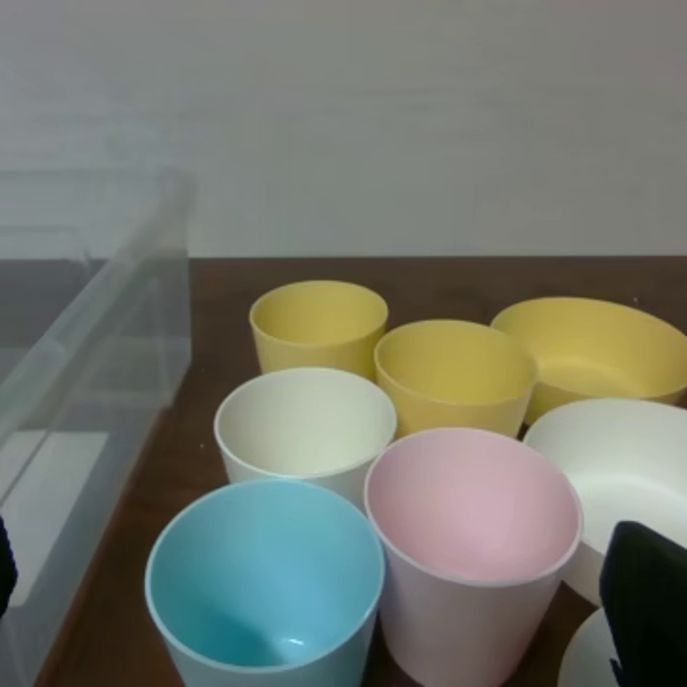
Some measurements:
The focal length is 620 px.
Since the white bowl at [666, 470] won't move, the light blue cup at [268, 554] must go to the right in the image to meet it.
camera-frame move from the pink cup at [476, 514] to the white bowl at [666, 470]: 0.119 m right, 0.005 m up and 0.062 m forward
